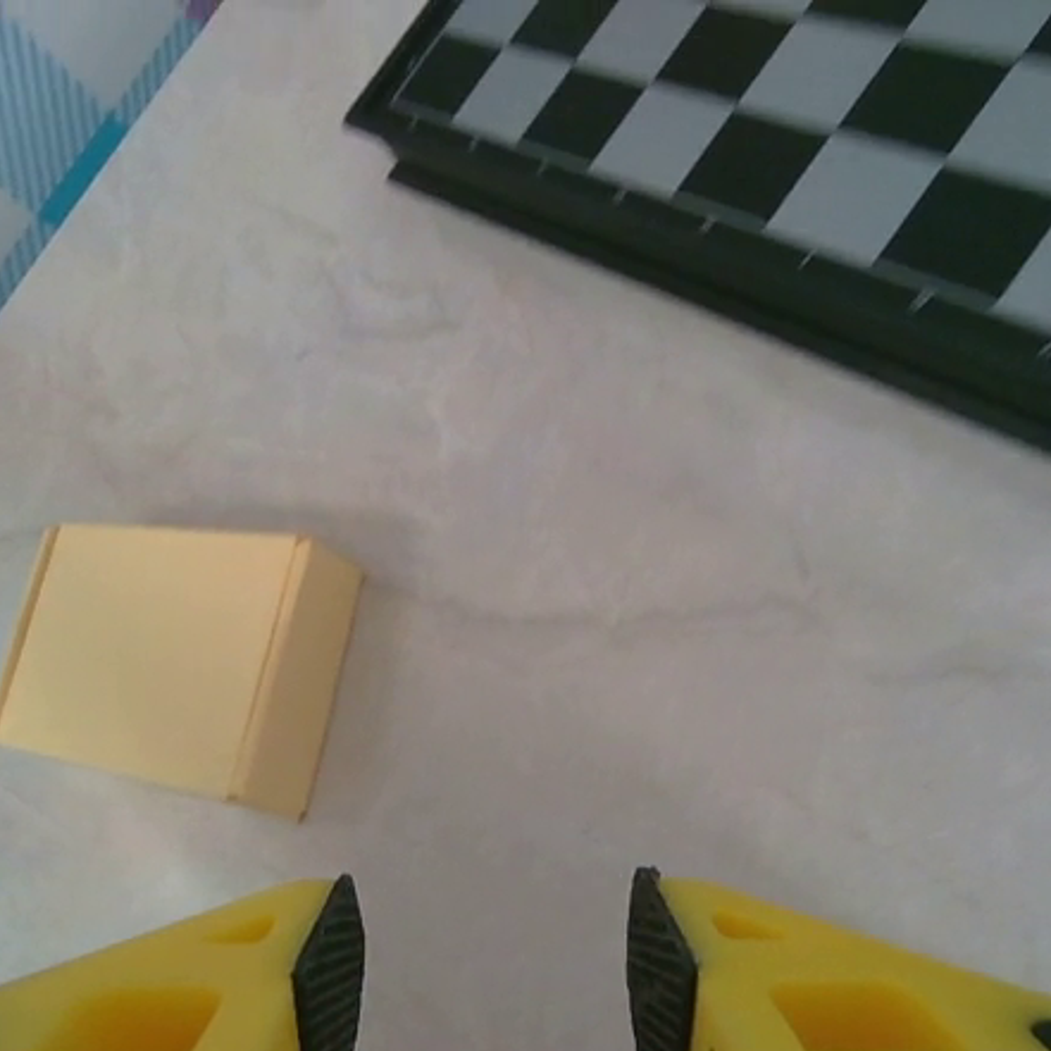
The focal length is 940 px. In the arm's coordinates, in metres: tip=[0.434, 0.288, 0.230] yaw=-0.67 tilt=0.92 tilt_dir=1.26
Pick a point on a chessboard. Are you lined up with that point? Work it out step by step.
Chessboard: pixel (983, 201)
Spot straight below the gripper: (803, 938)
Gap right in the image ≈ 0.087 m
Gap up in the image ≈ 0.208 m
Image right, in the arm's axes = (cos(yaw), sin(yaw)) = (cos(-0.67), sin(-0.67)) = (0.784, -0.621)
Image up, in the arm's axes = (-sin(yaw), cos(yaw)) = (0.621, 0.784)
Move = gap right · image right + gap up · image up = 0.087 · (0.784, -0.621) + 0.208 · (0.621, 0.784) = (0.197, 0.109) m
Goal = tip + move = (0.434, 0.288) + (0.197, 0.109) = (0.631, 0.397) m
Length of the move = √(0.197² + 0.109²) = 0.225 m
Lined up (within 0.02 m)? 0.225 ≥ 0.02, so no
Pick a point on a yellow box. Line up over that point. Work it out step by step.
Yellow box: pixel (172, 656)
Spot straight below the gripper: (803, 938)
Gap right in the image ≈ -0.222 m
Gap up in the image ≈ 0.108 m
Image right, in the arm's axes = (cos(yaw), sin(yaw)) = (cos(-0.67), sin(-0.67)) = (0.784, -0.621)
Image up, in the arm's axes = (-sin(yaw), cos(yaw)) = (0.621, 0.784)
Move = gap right · image right + gap up · image up = -0.222 · (0.784, -0.621) + 0.108 · (0.621, 0.784) = (-0.107, 0.223) m
Goal = tip + move = (0.434, 0.288) + (-0.107, 0.223) = (0.327, 0.511) m
Length of the move = √((-0.107)² + 0.223²) = 0.247 m
Lined up to begin with (within 0.02 m)? 0.247 ≥ 0.02, so no
